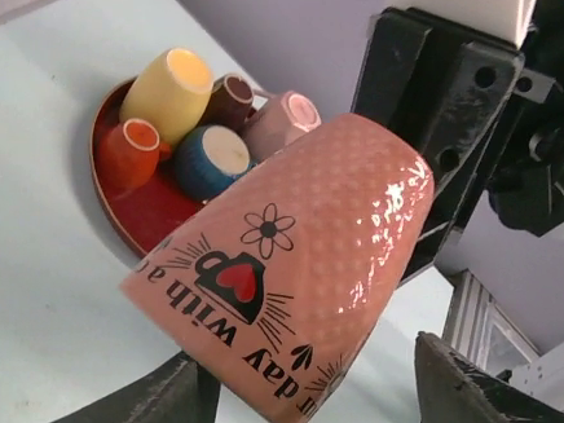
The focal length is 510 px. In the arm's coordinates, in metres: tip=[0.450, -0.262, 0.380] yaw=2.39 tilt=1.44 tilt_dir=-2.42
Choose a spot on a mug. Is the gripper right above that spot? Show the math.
Mug: at (272, 285)
Going straight down, the gripper lands at: (317, 342)
Gap right in the image ~ -0.024 m
Gap up in the image ~ 0.005 m
Image right, in the arm's axes = (cos(yaw), sin(yaw)) = (cos(2.39), sin(2.39)) = (-0.731, 0.683)
Image up, in the arm's axes = (-sin(yaw), cos(yaw)) = (-0.683, -0.731)
Move = gap right * image right + gap up * image up = -0.024 * (-0.731, 0.683) + 0.005 * (-0.683, -0.731) = (0.014, -0.020) m
Goal = tip + move = (0.450, -0.262) + (0.014, -0.020) = (0.464, -0.282) m
Length of the move = sqrt(0.014**2 + (-0.020)**2) = 0.024 m
Lined up (within 0.02 m)? 0.024 >= 0.02, so no
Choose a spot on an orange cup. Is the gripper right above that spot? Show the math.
Orange cup: at (131, 149)
Going straight down, the gripper lands at: (317, 342)
Gap right in the image ~ -0.006 m
Gap up in the image ~ 0.317 m
Image right, in the arm's axes = (cos(yaw), sin(yaw)) = (cos(2.39), sin(2.39)) = (-0.731, 0.683)
Image up, in the arm's axes = (-sin(yaw), cos(yaw)) = (-0.683, -0.731)
Move = gap right * image right + gap up * image up = -0.006 * (-0.731, 0.683) + 0.317 * (-0.683, -0.731) = (-0.212, -0.236) m
Goal = tip + move = (0.450, -0.262) + (-0.212, -0.236) = (0.238, -0.498) m
Length of the move = sqrt((-0.212)**2 + (-0.236)**2) = 0.317 m
Lined up (within 0.02 m)? 0.317 >= 0.02, so no
